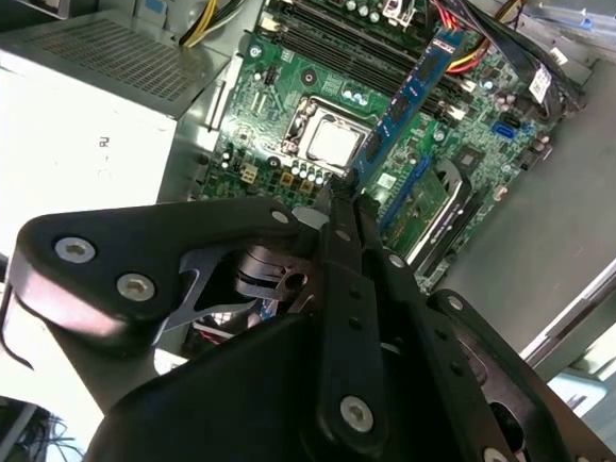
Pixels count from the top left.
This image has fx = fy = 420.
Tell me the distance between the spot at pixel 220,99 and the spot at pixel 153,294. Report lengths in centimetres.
28.4
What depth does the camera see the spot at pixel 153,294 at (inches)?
2.9
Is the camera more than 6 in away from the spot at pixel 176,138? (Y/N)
Y.
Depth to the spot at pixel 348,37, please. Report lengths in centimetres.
29.6
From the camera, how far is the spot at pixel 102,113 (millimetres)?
191
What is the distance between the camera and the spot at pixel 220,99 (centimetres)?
33.0
